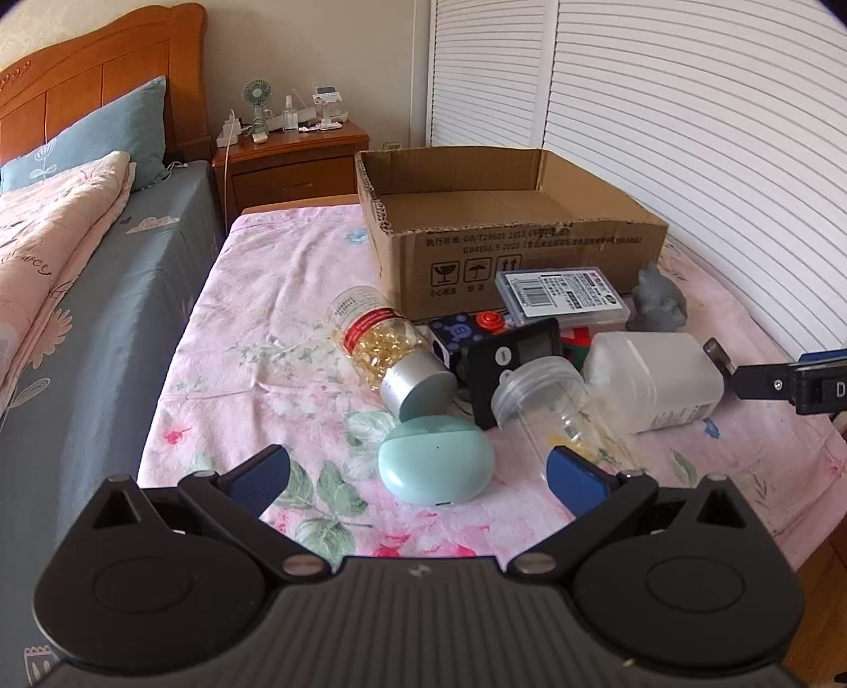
If the grey figurine were dragged vertically to the bottom of the photo, would the bottom-left quarter contain it? -> no
Should the camera swing left or right to carry the grey figurine away from the centre of the view? -> left
